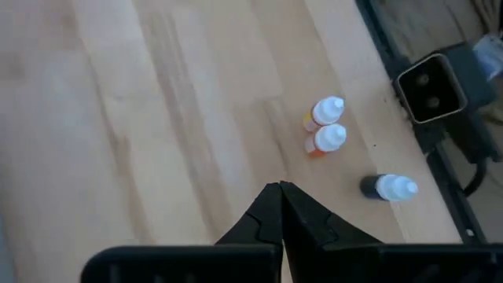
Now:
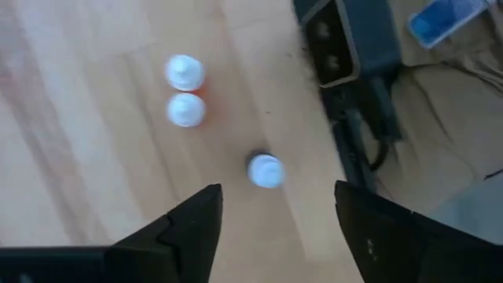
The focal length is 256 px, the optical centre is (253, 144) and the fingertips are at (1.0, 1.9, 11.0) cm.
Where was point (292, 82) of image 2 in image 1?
[390, 122]
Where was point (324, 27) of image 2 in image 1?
[423, 76]
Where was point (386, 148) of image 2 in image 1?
[483, 171]
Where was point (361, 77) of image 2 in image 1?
[463, 109]
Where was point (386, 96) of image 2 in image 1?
[481, 125]
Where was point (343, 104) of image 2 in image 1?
[433, 138]
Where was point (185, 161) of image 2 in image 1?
[311, 185]
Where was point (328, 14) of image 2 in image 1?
[428, 67]
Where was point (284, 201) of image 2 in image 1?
[392, 218]
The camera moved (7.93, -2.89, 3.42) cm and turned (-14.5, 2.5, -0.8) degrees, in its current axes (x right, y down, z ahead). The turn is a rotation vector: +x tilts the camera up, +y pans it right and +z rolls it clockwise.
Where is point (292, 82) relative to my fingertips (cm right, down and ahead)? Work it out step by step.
In image 1: (390, 122)
Lens distortion: small
With the camera's turn undone = (390, 122) rotated by (14.5, -2.5, 0.8) degrees = (384, 57)
Shift in x = 384 - 292 = 92 px
Pixels from centre = 384 - 253 = 131 px
Depth = (focal length * move right - pixels from centre * move ahead) / shift = (256 * 7.93 - 131 * 3.42) / 92 = (2030.08 - 448.02) / 92 = 1582.06 / 92 = 17.2 cm
Right of the camera = (x - centre x) * depth / focal length = (292 - 253) * 17.2 / 256 = 2.6 cm
Down from the camera = (y - centre y) * depth / focal length = (82 - 144) * 17.2 / 256 = -4.2 cm
Offset = (right, down, depth) - fingertips = (2.6, -4.2, 17.2) - (1.0, 1.9, 11.0) = (1.6, -6.1, 6.2) cm
Between the fingers? no
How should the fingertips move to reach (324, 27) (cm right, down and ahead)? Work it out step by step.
In image 1: (423, 76)
Lens distortion: small
With the camera's turn undone = (423, 76) rotated by (14.5, -2.5, 0.8) degrees = (426, 6)
Shift in x = 426 - 324 = 102 px
Pixels from centre = 426 - 253 = 173 px
Depth = (focal length * move right - pixels from centre * move ahead) / shift = (256 * 7.93 - 173 * 3.42) / 102 = (2030.08 - 591.66) / 102 = 1438.42 / 102 = 14.1 cm
Right of the camera = (x - centre x) * depth / focal length = (324 - 253) * 14.1 / 256 = 3.9 cm
Down from the camera = (y - centre y) * depth / focal length = (27 - 144) * 14.1 / 256 = -6.4 cm
Offset = (right, down, depth) - fingertips = (3.9, -6.4, 14.1) - (1.0, 1.9, 11.0) = (2.9, -8.3, 3.1) cm
Between the fingers? no
